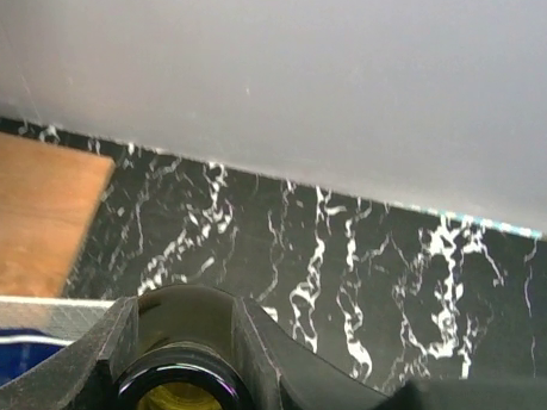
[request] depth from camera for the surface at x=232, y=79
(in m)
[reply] Around 0.498 m.
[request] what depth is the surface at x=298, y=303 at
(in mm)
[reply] 537 mm.
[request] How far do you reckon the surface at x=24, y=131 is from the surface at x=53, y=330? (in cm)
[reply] Roughly 29.8 cm.
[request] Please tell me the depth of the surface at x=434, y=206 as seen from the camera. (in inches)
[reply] I'd estimate 23.8 in.
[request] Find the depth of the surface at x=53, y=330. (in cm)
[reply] About 41.9 cm from the camera.
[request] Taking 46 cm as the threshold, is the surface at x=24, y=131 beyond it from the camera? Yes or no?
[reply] Yes
